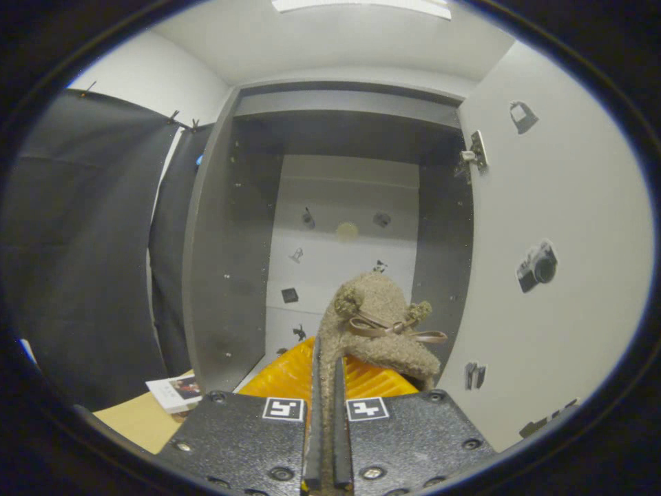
I'm wondering how far the pale back panel @ (343, 227) is from the small booklet @ (179, 393).
=> 0.772 m
I'm wondering how far the point at (423, 299) is from the tall dark grey shoe cabinet @ (226, 275).
=> 0.371 m
I'm wondering how far the point at (153, 303) is from the point at (387, 109).
=> 1.176 m
I'm wondering how far the point at (347, 176) is from the point at (310, 152).
=> 0.117 m
I'm wondering how far the point at (185, 291) is from the point at (458, 346).
=> 0.359 m
